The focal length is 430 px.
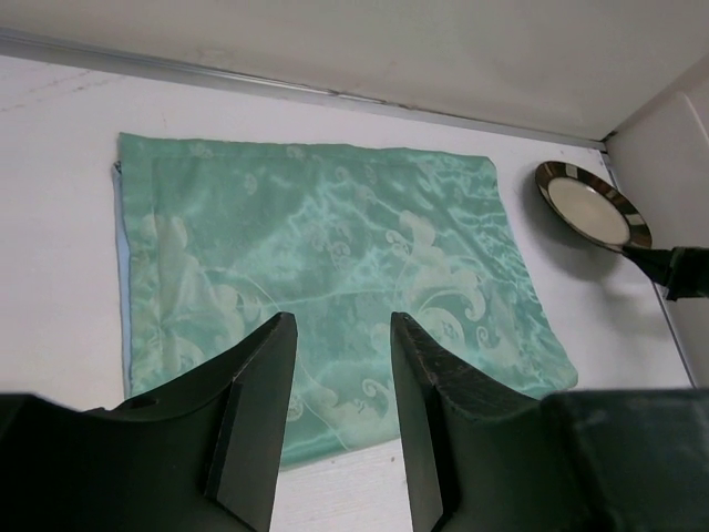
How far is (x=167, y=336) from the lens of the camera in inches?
17.22

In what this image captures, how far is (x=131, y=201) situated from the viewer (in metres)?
0.471

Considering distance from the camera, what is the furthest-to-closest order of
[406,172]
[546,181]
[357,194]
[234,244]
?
[546,181] > [406,172] > [357,194] > [234,244]

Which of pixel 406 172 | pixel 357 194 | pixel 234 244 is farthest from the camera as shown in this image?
pixel 406 172

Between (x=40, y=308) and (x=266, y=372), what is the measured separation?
1.353ft

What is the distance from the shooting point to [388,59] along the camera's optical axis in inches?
24.72

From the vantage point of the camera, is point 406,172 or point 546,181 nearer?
point 406,172

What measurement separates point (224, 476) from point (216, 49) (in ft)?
2.005

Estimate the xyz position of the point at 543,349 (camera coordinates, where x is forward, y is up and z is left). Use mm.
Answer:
(610, -109, -262)

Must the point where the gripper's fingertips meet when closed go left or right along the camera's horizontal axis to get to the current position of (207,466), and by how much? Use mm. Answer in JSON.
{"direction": "left", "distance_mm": 17}

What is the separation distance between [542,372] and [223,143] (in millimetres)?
520

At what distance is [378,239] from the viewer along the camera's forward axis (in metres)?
0.571

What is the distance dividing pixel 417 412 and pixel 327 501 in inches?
16.32

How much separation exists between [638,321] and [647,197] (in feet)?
0.903

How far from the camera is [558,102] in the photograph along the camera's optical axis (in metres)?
0.782

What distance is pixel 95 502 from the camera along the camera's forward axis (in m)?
0.044

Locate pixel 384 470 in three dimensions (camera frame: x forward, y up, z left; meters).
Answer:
(0.477, -0.219, -0.030)

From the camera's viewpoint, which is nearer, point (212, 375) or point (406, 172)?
point (212, 375)

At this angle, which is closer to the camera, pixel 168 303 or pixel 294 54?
pixel 168 303

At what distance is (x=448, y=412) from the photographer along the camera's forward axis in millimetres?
66

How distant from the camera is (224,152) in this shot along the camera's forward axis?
538 millimetres

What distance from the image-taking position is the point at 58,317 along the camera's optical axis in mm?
411

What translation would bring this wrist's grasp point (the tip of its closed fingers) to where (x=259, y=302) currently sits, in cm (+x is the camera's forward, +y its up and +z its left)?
(33.5, -1.7, 10.3)

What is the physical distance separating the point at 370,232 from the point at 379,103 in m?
0.244

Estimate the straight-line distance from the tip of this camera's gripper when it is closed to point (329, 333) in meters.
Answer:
0.359

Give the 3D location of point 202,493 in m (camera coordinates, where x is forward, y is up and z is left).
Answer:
(0.066, -0.034, 0.024)

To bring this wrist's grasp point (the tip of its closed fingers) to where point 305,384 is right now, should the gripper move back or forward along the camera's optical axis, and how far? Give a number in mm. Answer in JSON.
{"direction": "forward", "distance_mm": 323}
